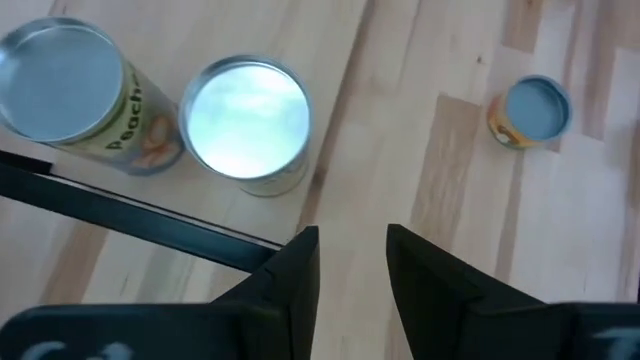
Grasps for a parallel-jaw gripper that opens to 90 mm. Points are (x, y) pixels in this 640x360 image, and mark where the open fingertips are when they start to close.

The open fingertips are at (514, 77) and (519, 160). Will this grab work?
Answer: Yes

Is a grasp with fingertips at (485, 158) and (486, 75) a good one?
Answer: No

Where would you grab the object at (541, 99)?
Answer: [[499, 81], [544, 154]]

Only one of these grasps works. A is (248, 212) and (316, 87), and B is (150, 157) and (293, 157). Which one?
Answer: A

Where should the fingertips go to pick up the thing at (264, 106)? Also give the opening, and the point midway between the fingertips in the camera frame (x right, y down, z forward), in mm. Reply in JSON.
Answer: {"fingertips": [[187, 165], [322, 102]], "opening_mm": 90, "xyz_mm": [-40, -30, 197]}

